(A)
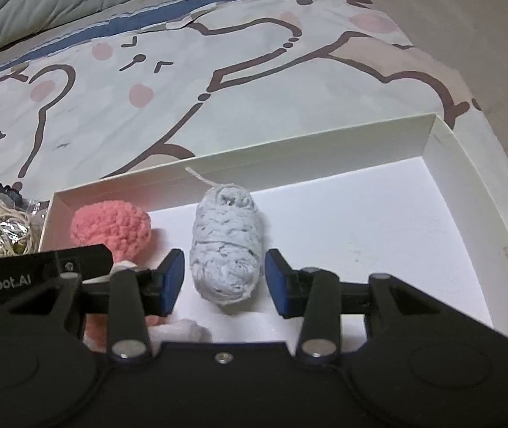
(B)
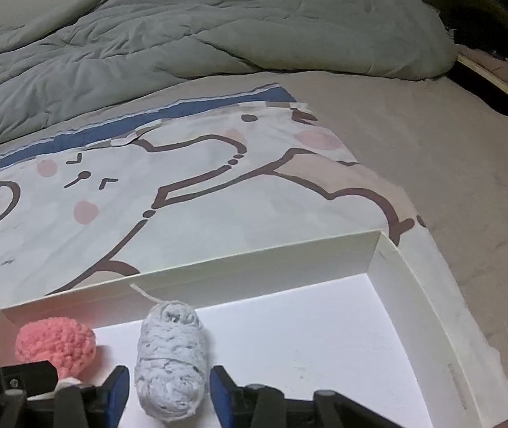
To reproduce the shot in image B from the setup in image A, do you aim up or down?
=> Up
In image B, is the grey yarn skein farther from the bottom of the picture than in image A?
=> No
